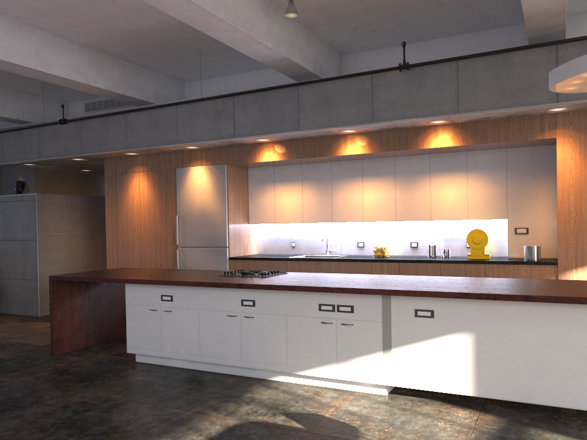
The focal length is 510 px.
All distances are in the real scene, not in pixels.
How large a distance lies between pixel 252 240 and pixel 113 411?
4271mm

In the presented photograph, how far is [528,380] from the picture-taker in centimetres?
391

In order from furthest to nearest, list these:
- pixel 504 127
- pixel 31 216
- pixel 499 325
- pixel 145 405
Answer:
pixel 31 216 > pixel 504 127 > pixel 145 405 > pixel 499 325

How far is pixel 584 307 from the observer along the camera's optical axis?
12.2 ft

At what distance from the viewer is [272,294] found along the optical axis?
4883 millimetres

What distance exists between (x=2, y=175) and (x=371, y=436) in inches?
346

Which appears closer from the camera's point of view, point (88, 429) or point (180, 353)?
point (88, 429)

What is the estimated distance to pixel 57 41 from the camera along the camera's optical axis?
6.45 m

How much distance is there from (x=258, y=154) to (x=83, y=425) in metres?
4.46

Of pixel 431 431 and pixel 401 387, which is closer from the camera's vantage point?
pixel 431 431

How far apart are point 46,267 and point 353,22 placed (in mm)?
6707

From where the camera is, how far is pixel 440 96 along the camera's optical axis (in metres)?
5.75

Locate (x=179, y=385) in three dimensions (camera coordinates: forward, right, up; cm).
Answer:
(486, -130, -148)

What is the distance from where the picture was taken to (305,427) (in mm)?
3803

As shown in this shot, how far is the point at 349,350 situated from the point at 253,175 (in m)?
4.24

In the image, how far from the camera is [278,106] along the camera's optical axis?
262 inches

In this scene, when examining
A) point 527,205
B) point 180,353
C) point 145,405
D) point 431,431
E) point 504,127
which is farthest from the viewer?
point 527,205

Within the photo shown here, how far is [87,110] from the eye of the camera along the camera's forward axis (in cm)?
966

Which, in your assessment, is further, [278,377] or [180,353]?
[180,353]

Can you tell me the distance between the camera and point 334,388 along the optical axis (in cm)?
468

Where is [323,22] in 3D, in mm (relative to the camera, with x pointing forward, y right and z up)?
(6150, 93, 2534)

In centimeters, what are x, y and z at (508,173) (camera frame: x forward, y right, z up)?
(643, 245, 73)

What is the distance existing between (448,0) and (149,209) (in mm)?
5434
